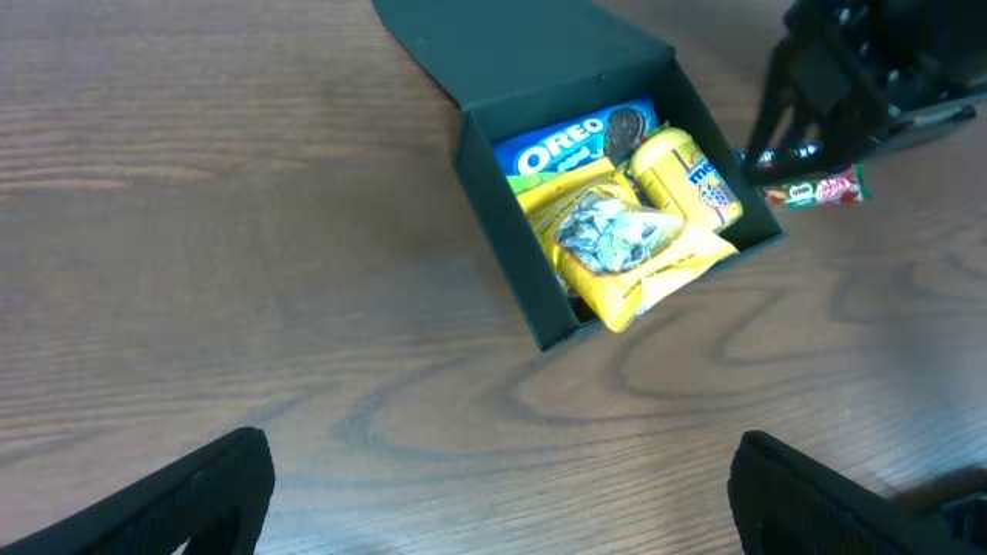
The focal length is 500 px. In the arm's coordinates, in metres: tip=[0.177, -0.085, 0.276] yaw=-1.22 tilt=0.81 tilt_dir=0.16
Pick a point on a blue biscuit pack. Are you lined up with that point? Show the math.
Blue biscuit pack: pixel (560, 147)
Where the gripper would land, going straight down: (415, 454)
Gap right in the image ≈ 0.107 m
Gap up in the image ≈ 0.253 m
Image right, in the arm's axes = (cos(yaw), sin(yaw)) = (cos(-1.22), sin(-1.22)) = (0.344, -0.939)
Image up, in the arm's axes = (-sin(yaw), cos(yaw)) = (0.939, 0.344)
Move = gap right * image right + gap up * image up = 0.107 * (0.344, -0.939) + 0.253 * (0.939, 0.344) = (0.274, -0.013) m
Target = tip + move = (0.177, -0.085) + (0.274, -0.013) = (0.451, -0.098) m
Distance to move = sqrt(0.274^2 + (-0.013)^2) = 0.274 m
Lined up (within 0.02 m)? 0.274 >= 0.02, so no
